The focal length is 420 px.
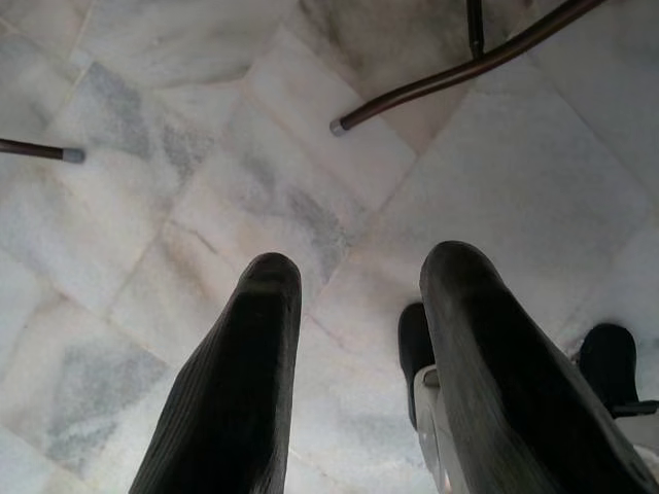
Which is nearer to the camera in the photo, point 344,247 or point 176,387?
point 176,387

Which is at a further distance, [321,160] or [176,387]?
[321,160]

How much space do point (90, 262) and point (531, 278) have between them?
0.737 metres

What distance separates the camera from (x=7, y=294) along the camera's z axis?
2.434ft

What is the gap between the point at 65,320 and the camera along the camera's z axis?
28.59 inches

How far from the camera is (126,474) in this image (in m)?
0.705

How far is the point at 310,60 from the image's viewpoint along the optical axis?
698 millimetres

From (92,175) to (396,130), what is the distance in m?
0.534

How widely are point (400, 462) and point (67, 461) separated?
0.568 metres

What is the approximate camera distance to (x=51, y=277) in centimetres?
73.3

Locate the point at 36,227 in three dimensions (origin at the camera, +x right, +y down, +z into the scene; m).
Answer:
(-0.526, -0.033, 0.741)

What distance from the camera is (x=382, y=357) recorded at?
666mm

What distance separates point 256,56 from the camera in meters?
0.708

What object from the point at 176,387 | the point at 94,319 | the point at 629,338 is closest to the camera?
the point at 176,387

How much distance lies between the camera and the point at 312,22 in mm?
700

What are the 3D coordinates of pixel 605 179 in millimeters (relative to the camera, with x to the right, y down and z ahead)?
(425, -104, 642)

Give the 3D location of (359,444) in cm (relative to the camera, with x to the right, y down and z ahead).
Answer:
(4.5, 31.4, 66.2)

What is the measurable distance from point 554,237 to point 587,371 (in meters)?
0.203

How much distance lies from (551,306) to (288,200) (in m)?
0.447

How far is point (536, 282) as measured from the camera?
2.119 ft

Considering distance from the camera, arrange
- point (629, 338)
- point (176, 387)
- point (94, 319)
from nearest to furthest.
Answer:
point (176, 387) → point (629, 338) → point (94, 319)

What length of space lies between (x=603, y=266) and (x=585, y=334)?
0.110m

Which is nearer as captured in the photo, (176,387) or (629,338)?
(176,387)
